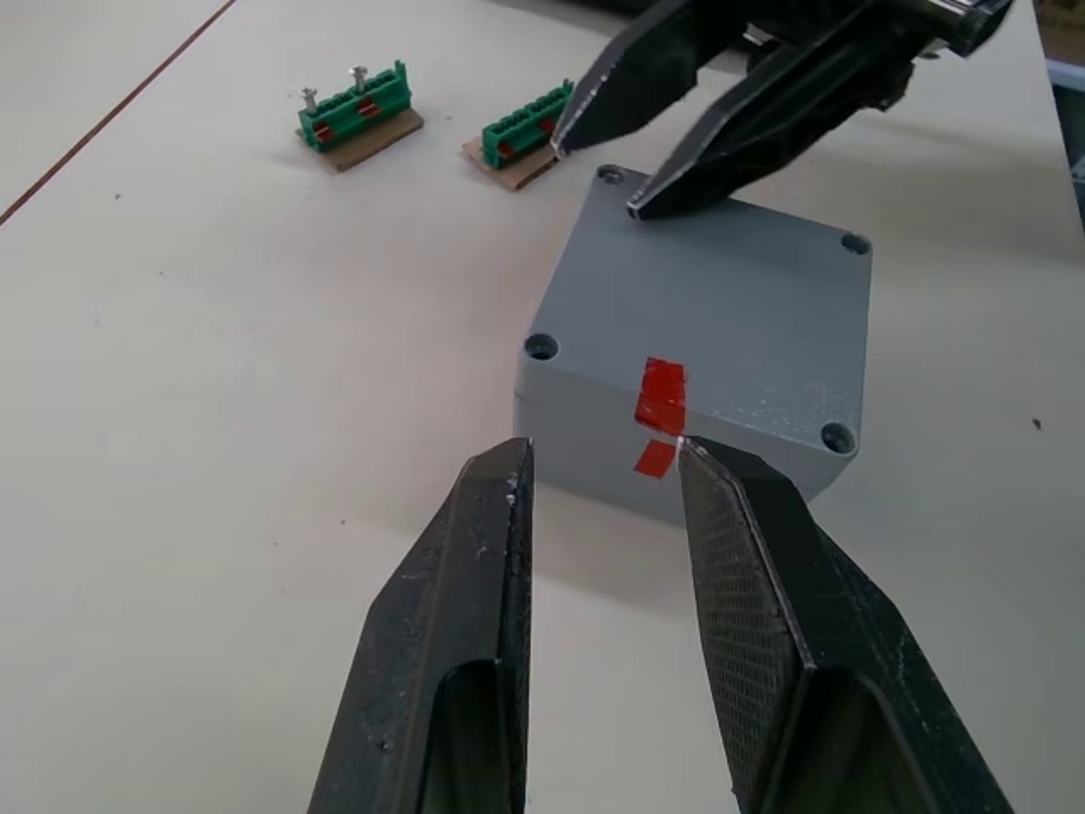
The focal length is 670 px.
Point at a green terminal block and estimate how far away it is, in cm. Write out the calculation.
Pixel: (514, 136)
Opposite edges: (520, 109), (542, 145)
Apparent span = √((542 − 520)² + (145 − 109)²) = 42 px
Real span ≈ 1.6 cm
Distance from the camera = focal length × real span ÷ apparent span = 670 × 1.6 ÷ 42 = 25.5 cm
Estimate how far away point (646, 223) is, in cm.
17.0
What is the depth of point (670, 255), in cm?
16.5
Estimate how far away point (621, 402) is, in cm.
14.7
